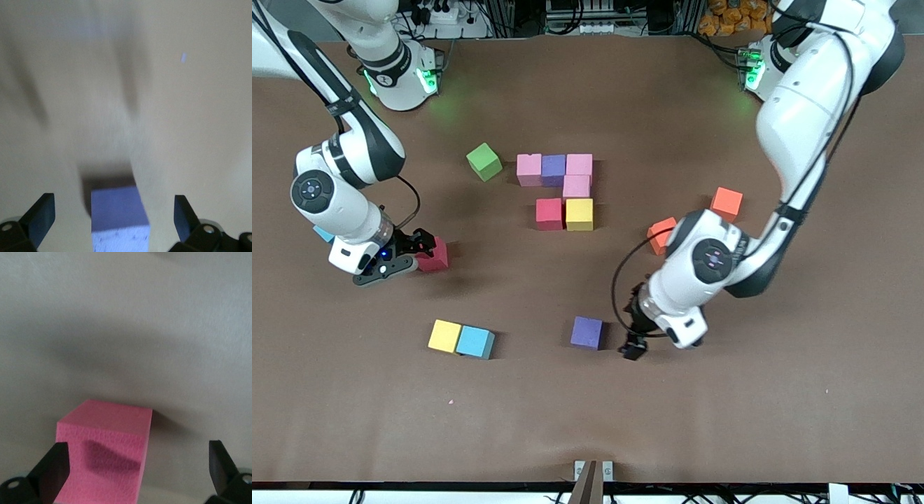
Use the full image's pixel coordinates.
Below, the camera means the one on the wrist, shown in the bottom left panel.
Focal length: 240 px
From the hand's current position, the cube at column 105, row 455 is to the left.
